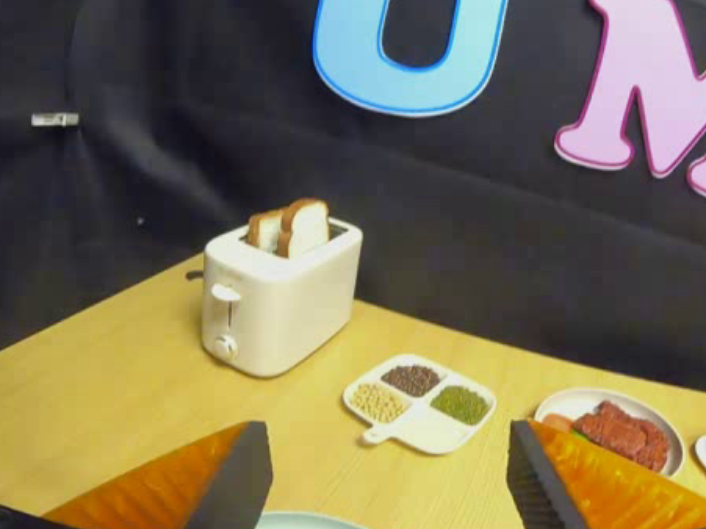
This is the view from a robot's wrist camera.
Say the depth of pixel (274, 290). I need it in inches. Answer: 21.6 in
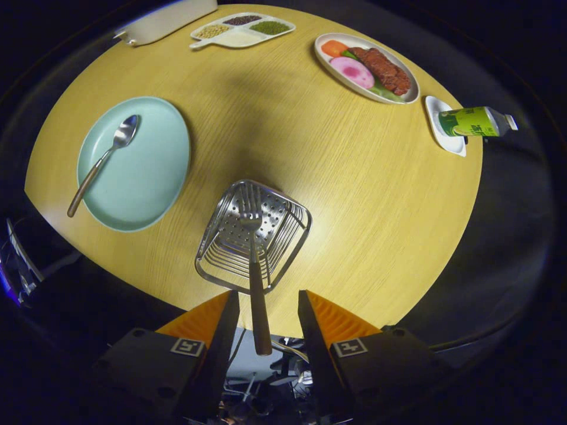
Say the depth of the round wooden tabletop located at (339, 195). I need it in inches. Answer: 9.8 in
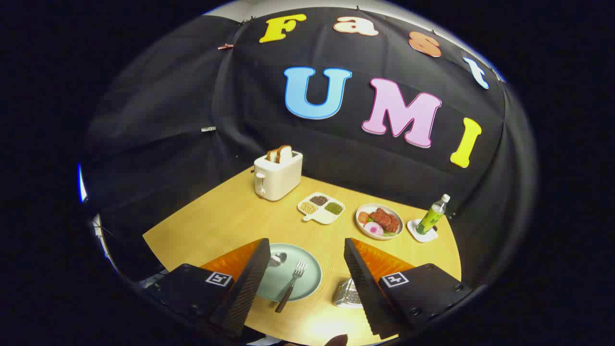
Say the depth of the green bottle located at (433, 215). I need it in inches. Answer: 16.4 in
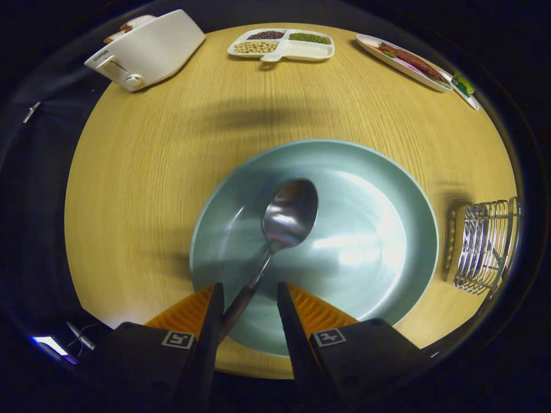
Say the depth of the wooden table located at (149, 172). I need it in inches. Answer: 6.9 in
